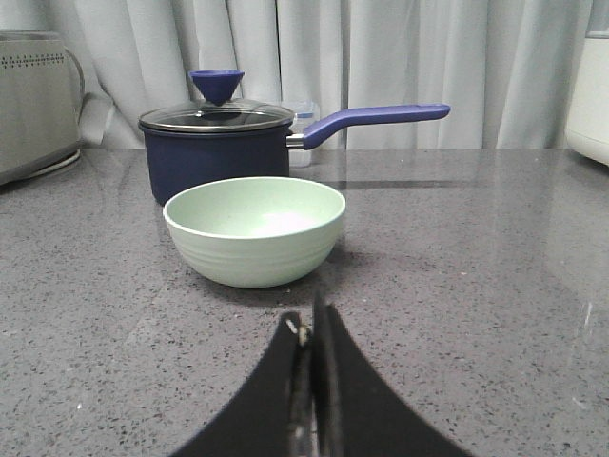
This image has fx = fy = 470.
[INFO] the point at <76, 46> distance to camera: 77.2 cm
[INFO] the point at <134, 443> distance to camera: 21.5 cm
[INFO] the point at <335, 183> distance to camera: 59.4 cm
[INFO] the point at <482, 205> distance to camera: 50.8 cm
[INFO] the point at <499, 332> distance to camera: 28.9 cm
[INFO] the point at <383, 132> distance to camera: 75.9 cm
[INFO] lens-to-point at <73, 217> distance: 48.7 cm
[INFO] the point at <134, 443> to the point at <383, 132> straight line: 63.0 cm
